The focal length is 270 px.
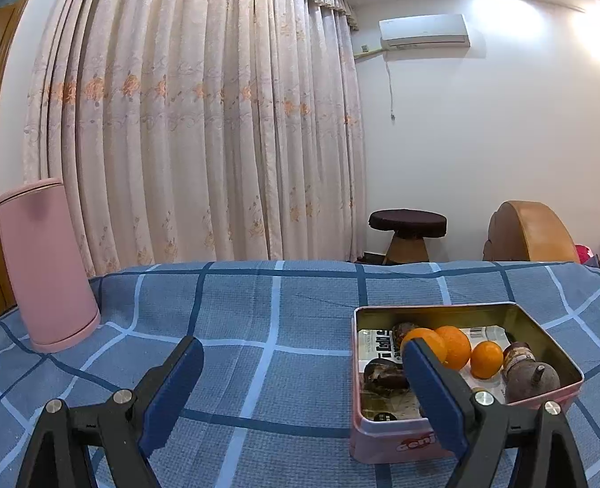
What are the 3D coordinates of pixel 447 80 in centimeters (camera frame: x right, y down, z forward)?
(126.9, -145.4, 182.7)

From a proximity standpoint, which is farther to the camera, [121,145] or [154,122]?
[154,122]

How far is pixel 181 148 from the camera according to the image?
1080 mm

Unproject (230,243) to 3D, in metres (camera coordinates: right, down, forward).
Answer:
(-0.353, -0.006, 1.372)

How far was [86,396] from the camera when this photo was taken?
0.178 metres

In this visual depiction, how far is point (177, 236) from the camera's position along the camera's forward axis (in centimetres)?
113.6

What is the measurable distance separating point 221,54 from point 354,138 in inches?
56.90

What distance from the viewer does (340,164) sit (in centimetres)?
212.3

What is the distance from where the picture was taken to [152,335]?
0.987 feet

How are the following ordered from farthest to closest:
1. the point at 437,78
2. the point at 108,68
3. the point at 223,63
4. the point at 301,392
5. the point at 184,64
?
the point at 437,78, the point at 223,63, the point at 184,64, the point at 108,68, the point at 301,392

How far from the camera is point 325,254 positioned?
83.92 inches

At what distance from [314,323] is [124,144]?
988 millimetres

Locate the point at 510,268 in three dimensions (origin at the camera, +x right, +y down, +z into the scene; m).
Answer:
(0.301, 0.028, 0.305)

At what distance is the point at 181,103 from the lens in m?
1.032

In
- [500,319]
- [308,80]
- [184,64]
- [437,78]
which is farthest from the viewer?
[437,78]

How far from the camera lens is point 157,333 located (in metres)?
0.305

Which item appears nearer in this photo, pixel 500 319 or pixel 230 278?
pixel 500 319

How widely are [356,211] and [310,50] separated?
1.430 m

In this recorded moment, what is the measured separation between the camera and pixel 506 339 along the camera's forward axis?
0.239 metres

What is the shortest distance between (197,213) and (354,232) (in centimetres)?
158.2

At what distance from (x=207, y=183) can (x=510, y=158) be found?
2297 mm

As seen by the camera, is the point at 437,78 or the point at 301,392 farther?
the point at 437,78

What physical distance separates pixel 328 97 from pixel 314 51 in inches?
16.21
